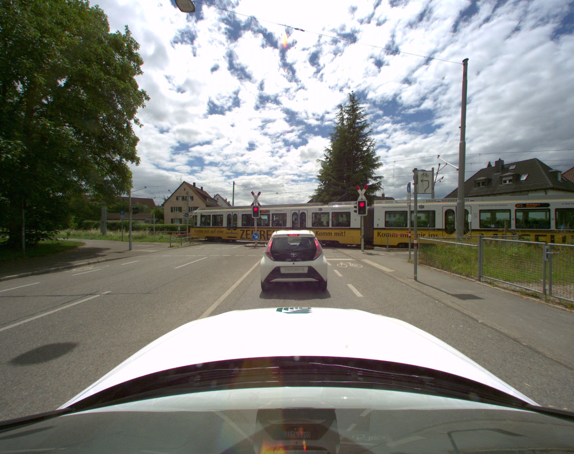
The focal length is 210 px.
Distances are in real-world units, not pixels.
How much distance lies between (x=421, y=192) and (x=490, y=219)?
14293 mm

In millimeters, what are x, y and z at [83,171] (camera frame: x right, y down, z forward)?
(-10055, -2618, 10410)

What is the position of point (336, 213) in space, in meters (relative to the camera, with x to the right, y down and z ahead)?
(4.18, -1.13, 19.68)

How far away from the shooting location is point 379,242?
1600cm

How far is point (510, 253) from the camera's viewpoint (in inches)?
283

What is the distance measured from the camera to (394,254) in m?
11.7

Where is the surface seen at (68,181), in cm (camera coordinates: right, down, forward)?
(-989, -195, 956)

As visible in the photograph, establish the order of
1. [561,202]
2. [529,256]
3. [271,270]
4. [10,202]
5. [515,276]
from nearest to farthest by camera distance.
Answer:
1. [271,270]
2. [515,276]
3. [529,256]
4. [10,202]
5. [561,202]

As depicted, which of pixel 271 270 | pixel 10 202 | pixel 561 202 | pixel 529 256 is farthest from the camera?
pixel 561 202

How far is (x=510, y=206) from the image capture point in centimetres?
1317

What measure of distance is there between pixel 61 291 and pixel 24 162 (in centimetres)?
802

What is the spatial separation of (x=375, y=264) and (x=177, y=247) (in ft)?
48.3

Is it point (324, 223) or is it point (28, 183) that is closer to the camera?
point (28, 183)

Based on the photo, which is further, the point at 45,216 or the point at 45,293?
the point at 45,216

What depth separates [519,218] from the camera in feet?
48.4

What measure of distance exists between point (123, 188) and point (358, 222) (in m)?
17.5

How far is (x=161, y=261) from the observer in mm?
10341

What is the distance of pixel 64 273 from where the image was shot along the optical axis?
788cm

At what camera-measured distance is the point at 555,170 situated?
2831cm

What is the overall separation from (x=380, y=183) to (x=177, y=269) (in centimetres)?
2307

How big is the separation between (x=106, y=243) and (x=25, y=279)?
1469 centimetres

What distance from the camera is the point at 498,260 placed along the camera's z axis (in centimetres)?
761

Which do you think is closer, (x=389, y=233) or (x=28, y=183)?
(x=28, y=183)
